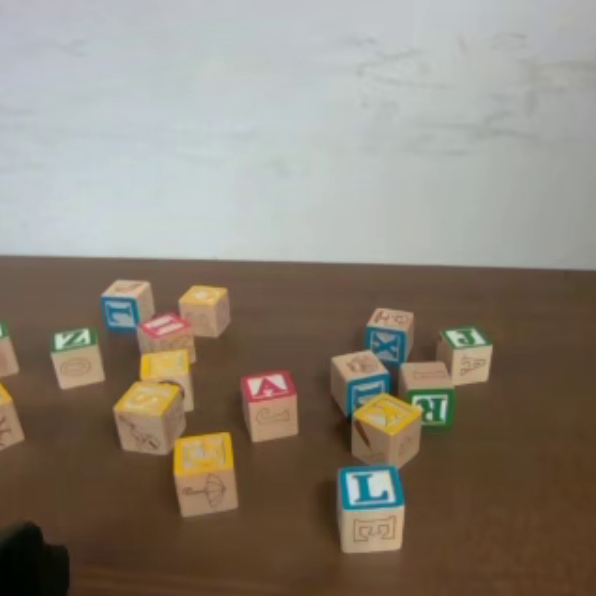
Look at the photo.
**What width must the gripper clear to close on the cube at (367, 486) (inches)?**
1.2 in

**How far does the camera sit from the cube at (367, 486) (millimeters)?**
302 mm

